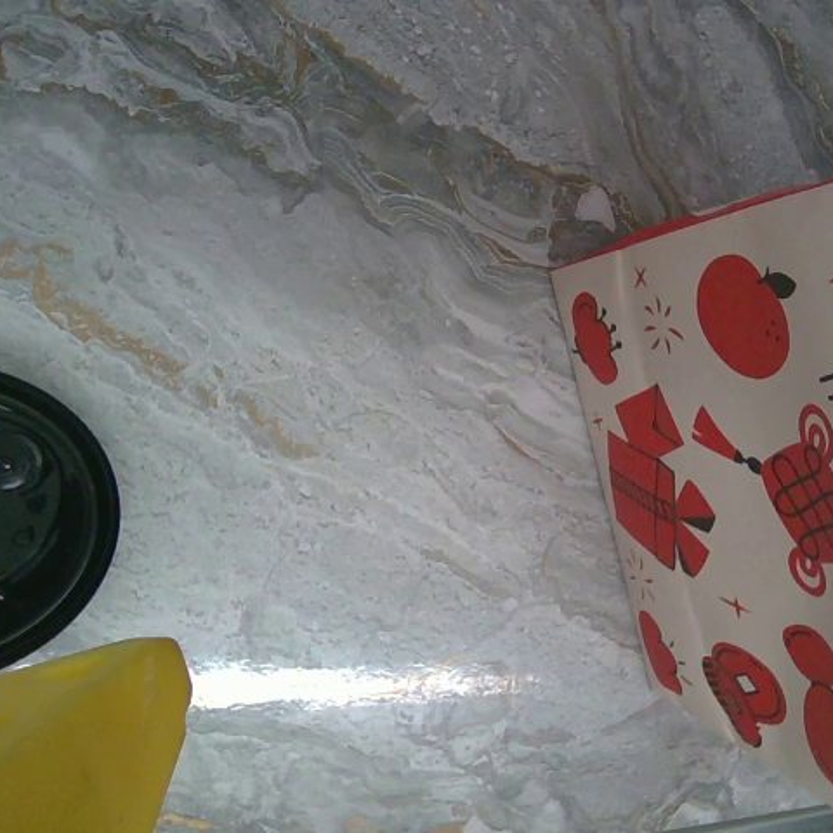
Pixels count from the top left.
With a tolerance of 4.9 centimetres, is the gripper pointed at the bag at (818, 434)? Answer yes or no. No
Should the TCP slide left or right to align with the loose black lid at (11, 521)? Left
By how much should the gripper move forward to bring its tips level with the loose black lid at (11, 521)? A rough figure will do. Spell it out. Ten centimetres
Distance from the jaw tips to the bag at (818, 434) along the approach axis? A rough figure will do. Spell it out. Ten centimetres
